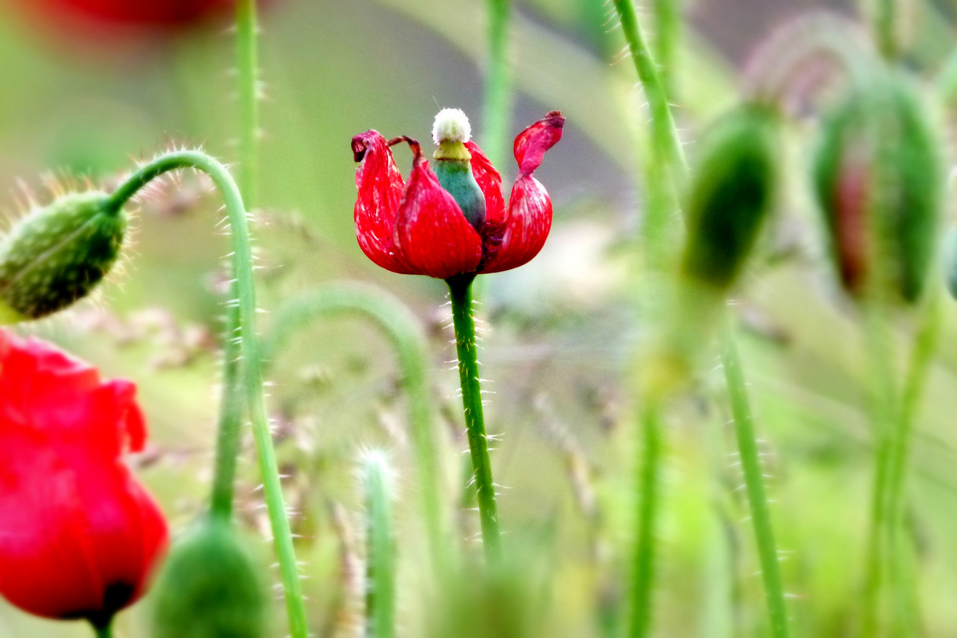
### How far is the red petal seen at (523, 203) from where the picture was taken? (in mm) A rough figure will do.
Depth: 205 mm.

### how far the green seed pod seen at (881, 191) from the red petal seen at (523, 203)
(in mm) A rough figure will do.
About 42 mm.

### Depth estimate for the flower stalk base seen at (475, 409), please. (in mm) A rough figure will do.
Somewhere near 197 mm.

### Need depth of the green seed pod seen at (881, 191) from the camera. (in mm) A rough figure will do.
Around 192 mm.

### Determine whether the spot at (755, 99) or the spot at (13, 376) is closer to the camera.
The spot at (755, 99).

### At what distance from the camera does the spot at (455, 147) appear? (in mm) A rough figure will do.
The depth is 210 mm.

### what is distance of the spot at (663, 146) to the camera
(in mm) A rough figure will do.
Looks like 202 mm.

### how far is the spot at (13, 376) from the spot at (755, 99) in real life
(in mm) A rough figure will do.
Approximately 101 mm.

